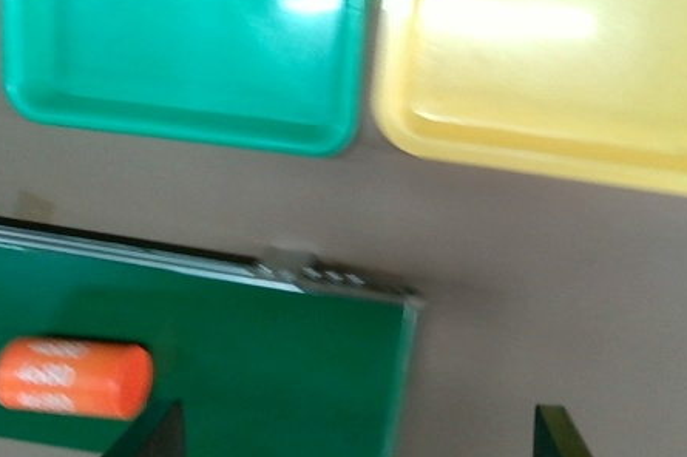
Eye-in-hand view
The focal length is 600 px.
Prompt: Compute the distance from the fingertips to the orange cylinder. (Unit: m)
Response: 0.320 meters

